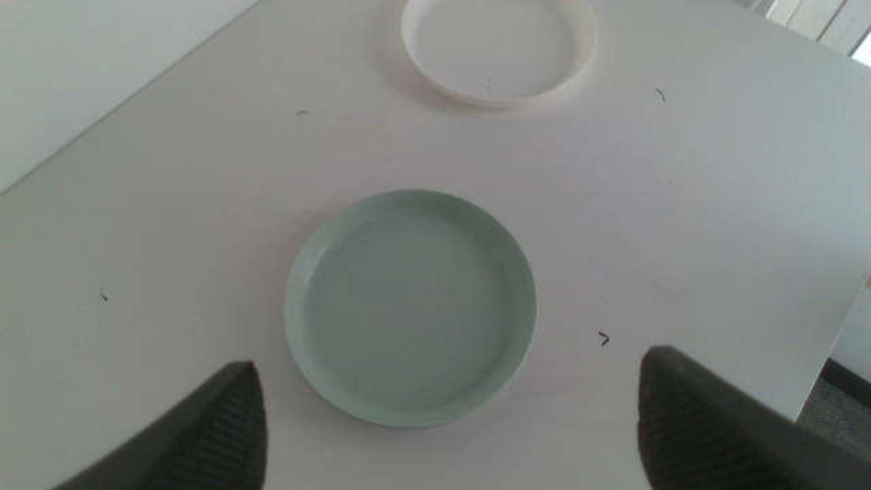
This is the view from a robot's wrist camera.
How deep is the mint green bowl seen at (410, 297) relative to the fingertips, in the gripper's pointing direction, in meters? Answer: 0.338 m
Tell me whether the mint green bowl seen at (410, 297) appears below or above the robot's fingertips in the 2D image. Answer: above
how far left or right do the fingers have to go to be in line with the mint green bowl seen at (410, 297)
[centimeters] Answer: left: 2.4 cm
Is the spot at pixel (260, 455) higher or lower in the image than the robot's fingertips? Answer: lower
